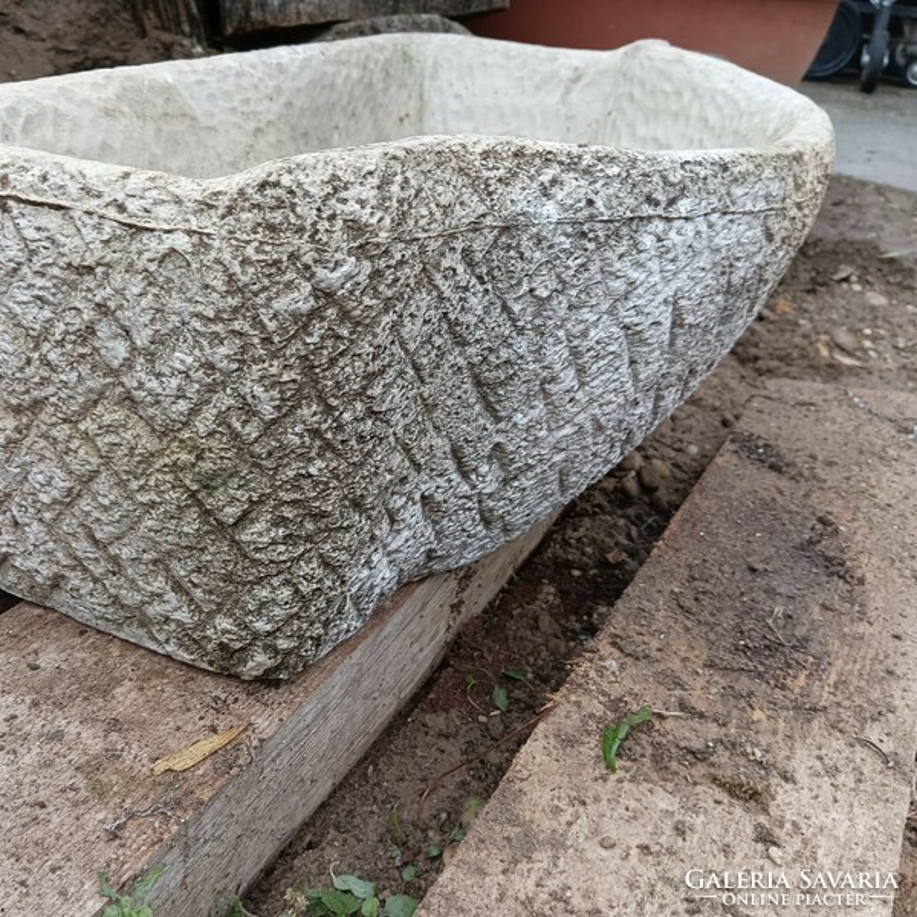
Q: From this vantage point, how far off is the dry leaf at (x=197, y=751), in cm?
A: About 68.3 centimetres.
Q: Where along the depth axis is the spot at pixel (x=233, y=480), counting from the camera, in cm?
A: 65.3 centimetres, roughly.
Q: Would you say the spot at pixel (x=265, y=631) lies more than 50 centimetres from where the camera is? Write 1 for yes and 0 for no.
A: 1
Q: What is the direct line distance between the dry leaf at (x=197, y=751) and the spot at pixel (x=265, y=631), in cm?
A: They're about 5.8 centimetres apart.
